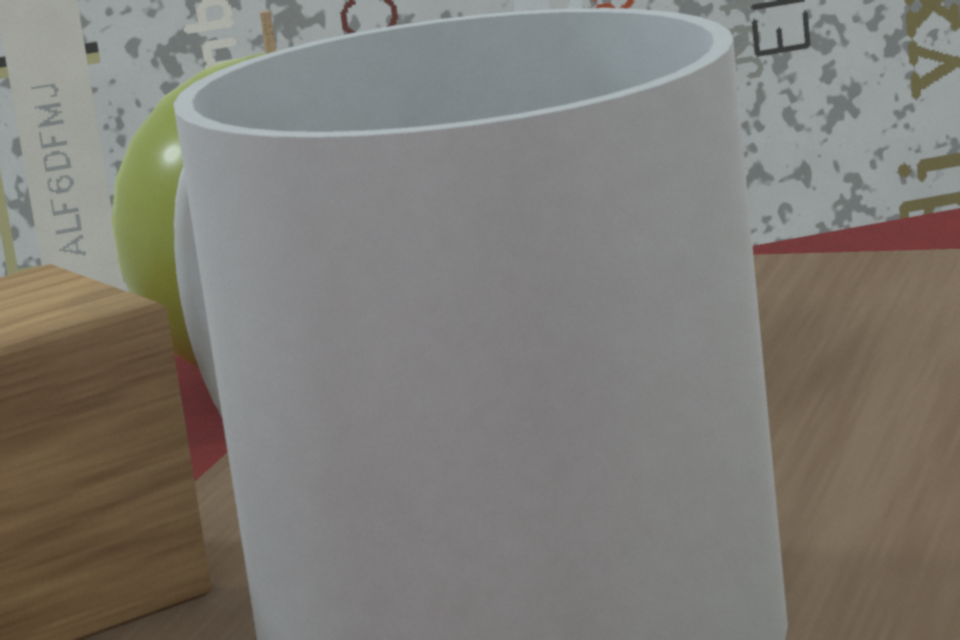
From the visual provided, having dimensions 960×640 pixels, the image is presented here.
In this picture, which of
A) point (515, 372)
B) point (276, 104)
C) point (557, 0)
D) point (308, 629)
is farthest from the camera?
point (557, 0)

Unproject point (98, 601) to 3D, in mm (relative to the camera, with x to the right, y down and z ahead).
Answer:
(-70, 51, 480)

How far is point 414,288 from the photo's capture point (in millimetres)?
391

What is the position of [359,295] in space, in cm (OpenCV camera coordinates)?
(-1.8, -0.4, 39.4)

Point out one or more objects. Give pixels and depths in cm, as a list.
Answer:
- mug (486, 330): 39.2 cm

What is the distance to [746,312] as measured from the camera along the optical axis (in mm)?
422

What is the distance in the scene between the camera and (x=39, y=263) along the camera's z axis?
0.900m

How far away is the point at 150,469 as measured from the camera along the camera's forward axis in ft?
1.580

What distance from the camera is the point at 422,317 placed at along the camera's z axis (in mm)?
392

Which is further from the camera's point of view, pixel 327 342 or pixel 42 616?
pixel 42 616

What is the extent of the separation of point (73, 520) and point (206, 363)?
40 millimetres

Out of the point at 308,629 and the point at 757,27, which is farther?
the point at 757,27

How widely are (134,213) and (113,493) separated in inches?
4.63

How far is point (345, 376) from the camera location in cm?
39.9

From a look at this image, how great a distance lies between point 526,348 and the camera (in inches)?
15.48

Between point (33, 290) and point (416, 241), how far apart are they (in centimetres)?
13.1

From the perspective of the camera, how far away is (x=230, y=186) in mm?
403

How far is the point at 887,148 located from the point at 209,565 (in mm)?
508
